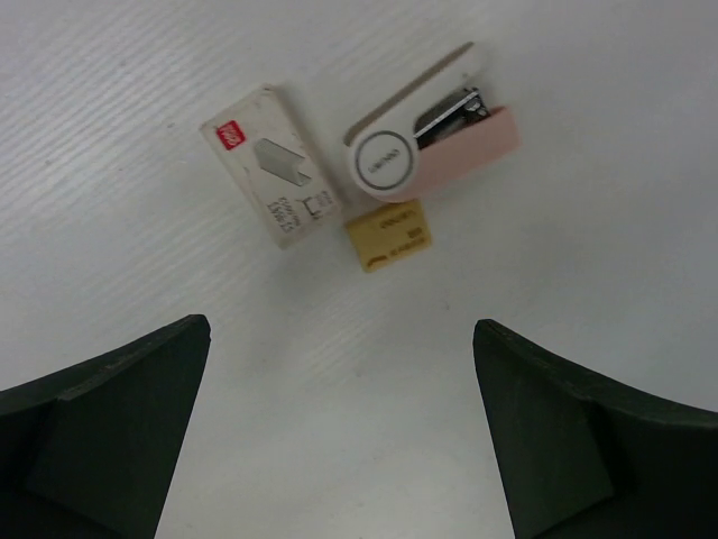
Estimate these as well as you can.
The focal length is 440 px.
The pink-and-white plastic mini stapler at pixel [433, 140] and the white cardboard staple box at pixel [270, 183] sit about 2.5 in from each other.
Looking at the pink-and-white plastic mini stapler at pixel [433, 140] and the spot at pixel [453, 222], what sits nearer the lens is the pink-and-white plastic mini stapler at pixel [433, 140].
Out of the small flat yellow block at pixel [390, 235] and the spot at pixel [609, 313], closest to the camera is the small flat yellow block at pixel [390, 235].
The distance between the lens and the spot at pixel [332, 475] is 9.3 in.
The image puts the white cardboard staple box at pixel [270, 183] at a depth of 6.4 in.
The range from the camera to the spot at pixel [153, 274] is 7.3 in.
